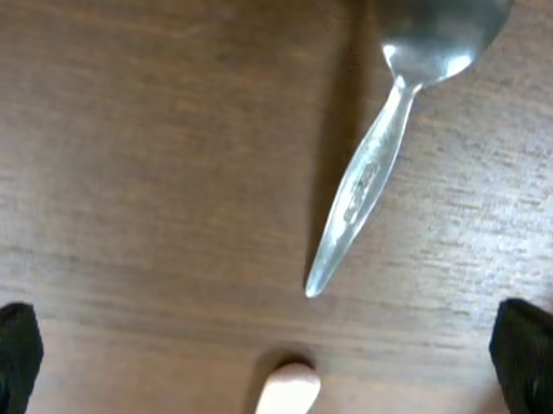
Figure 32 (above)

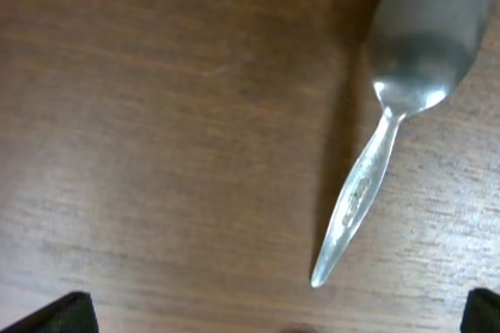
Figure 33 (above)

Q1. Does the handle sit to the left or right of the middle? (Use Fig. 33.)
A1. right

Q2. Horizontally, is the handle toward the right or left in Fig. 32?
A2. right

